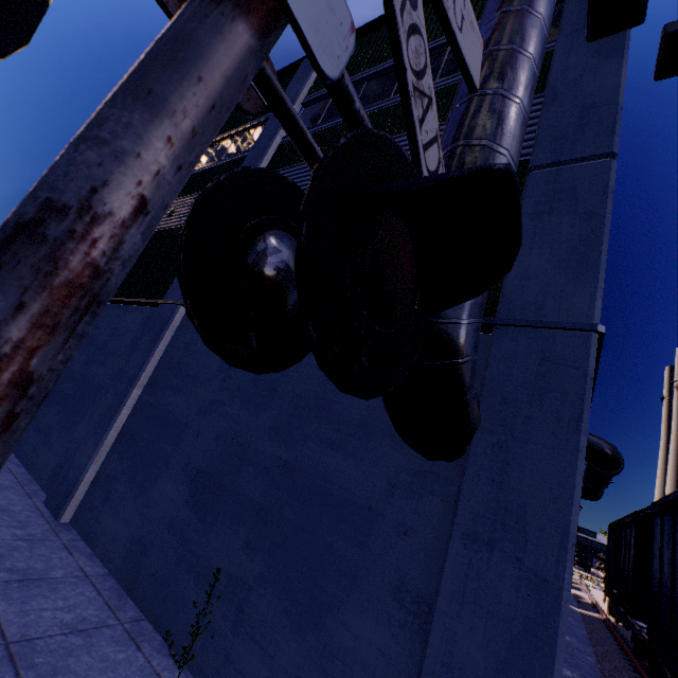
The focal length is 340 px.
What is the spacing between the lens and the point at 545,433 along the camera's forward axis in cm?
324

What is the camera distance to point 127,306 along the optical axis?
10180 millimetres

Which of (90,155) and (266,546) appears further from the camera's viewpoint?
(266,546)

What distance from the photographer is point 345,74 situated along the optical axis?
94 centimetres

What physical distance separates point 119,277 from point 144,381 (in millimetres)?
8144

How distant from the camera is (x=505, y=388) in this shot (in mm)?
3605

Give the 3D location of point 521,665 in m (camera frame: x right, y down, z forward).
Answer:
(1.42, 2.53, 2.62)

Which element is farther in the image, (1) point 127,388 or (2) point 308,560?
(1) point 127,388

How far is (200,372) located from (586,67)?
325 inches

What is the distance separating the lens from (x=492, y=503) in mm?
3199

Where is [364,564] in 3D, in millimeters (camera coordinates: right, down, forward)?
(284, 2459, 3703)

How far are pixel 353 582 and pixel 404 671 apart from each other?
0.83 m

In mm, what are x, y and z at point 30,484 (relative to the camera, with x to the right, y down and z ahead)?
(-7131, 3364, 7828)

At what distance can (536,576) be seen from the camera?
2814 mm

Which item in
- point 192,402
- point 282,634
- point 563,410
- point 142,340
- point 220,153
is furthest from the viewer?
point 220,153

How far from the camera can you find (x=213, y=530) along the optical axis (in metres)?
4.91

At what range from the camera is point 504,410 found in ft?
11.5

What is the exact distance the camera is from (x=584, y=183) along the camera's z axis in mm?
4242

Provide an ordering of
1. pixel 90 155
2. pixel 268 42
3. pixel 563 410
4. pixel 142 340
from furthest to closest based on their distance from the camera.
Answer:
pixel 142 340
pixel 563 410
pixel 268 42
pixel 90 155

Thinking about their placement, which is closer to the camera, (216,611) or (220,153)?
(216,611)

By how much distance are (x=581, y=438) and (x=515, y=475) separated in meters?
0.67

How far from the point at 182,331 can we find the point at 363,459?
5651mm

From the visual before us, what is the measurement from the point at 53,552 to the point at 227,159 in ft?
37.8
